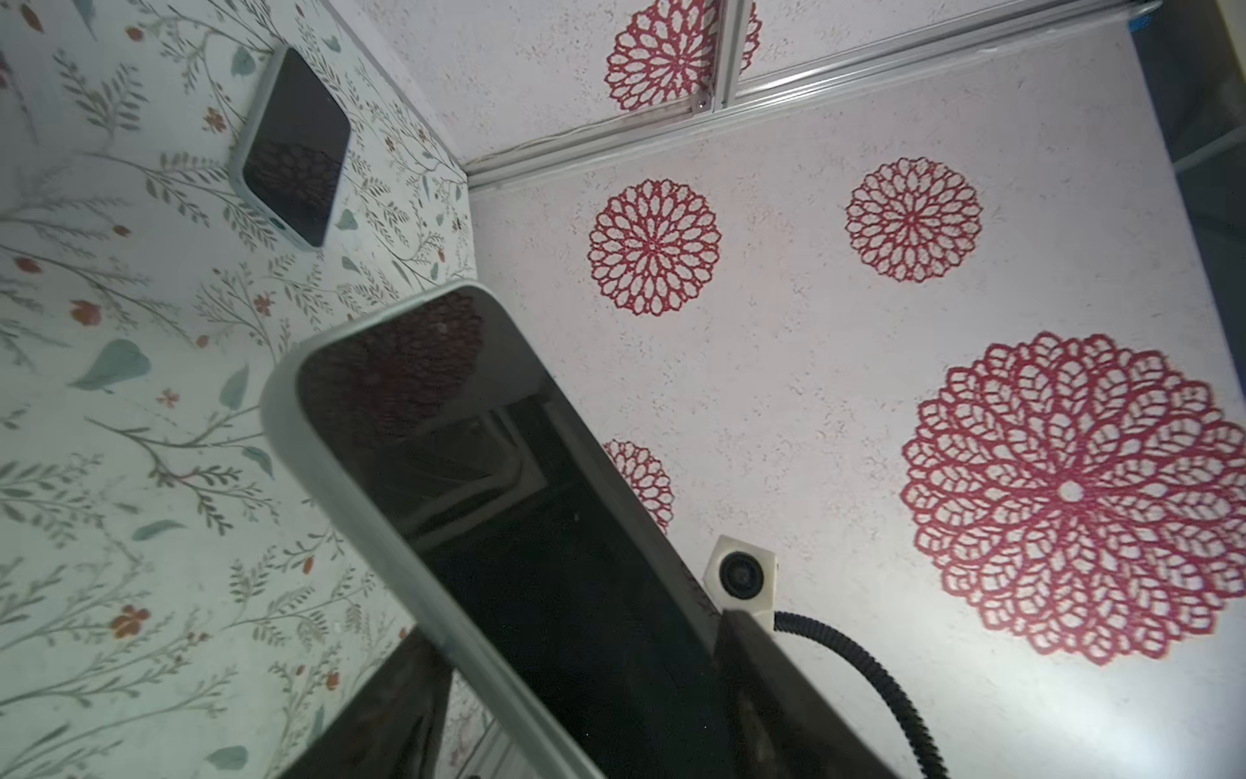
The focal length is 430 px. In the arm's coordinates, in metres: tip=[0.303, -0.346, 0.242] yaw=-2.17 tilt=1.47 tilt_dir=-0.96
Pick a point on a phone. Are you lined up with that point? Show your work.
Phone: pixel (287, 160)
Where the gripper would land, going straight down: left of the image
Error right in the image ~ -0.024 m (measured parallel to the ground, though from here the point appears right of the landing spot)
Error up in the image ~ 0.319 m
Image right, in the arm's axes = (cos(yaw), sin(yaw)) = (cos(-2.17), sin(-2.17)) = (-0.564, -0.826)
Image up, in the arm's axes = (-sin(yaw), cos(yaw)) = (0.826, -0.564)
Move = error right * image right + error up * image up = -0.024 * (-0.564, -0.826) + 0.319 * (0.826, -0.564) = (0.277, -0.160) m
Goal = tip + move = (0.303, -0.346) + (0.277, -0.160) = (0.580, -0.506) m
Distance to move = sqrt(0.277**2 + (-0.160)**2) = 0.320 m
Lined up (within 0.02 m)? 0.320 >= 0.02, so no
